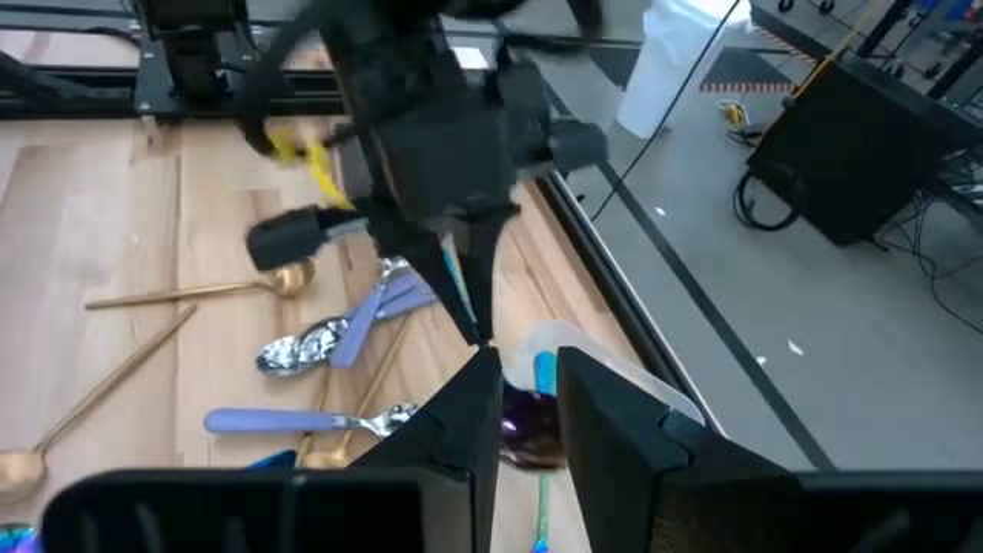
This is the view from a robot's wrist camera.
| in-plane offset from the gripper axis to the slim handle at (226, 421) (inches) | 7.6 to the left / 6.2 down |
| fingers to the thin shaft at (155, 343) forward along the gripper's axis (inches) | 9.7 |
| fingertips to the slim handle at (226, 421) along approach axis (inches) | 7.5 |
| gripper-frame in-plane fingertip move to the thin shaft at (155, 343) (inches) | 10.7 to the left / 5.0 down |
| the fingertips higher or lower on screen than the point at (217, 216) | lower |
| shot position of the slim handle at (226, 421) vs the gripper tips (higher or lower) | lower |
